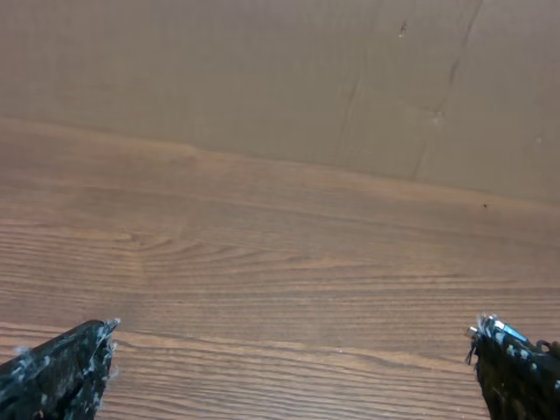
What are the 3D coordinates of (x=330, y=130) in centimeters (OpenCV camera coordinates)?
(8.2, -12.8, 60.6)

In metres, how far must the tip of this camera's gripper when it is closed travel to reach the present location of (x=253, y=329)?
0.228

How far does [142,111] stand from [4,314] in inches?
14.75

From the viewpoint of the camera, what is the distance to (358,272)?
1.314 feet

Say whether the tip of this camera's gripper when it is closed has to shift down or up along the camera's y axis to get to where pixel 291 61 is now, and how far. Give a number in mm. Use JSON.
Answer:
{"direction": "up", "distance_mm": 252}

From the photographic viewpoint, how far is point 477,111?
596mm

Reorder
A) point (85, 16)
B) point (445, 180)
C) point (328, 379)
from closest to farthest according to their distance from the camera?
1. point (328, 379)
2. point (85, 16)
3. point (445, 180)

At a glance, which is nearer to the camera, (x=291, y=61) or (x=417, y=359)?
(x=417, y=359)

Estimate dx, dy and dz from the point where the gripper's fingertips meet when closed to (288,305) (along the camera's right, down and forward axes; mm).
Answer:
(4, 52, 247)

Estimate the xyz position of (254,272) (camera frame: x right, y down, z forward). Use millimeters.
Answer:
(-24, 61, 373)

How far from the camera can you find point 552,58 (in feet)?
1.832

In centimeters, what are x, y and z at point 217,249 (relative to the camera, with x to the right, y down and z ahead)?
(-6.3, 4.0, 39.4)

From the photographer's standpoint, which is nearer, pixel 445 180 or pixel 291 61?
pixel 291 61

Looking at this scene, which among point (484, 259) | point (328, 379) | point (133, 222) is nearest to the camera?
point (328, 379)

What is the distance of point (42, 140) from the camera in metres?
0.536

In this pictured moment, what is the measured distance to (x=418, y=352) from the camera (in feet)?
1.042

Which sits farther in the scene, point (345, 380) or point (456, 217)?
point (456, 217)

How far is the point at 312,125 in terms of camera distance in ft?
1.972

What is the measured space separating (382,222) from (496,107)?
296 mm

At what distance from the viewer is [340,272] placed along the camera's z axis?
395mm

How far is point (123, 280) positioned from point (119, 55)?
362mm

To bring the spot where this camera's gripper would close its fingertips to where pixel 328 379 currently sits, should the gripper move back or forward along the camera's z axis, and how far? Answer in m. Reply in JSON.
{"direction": "forward", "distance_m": 0.187}

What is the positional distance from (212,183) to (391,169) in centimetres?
31.0

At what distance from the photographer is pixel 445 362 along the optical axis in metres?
0.314

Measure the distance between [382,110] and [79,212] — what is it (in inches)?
17.52

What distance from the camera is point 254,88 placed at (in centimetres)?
57.2

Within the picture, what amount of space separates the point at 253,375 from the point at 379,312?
0.459ft
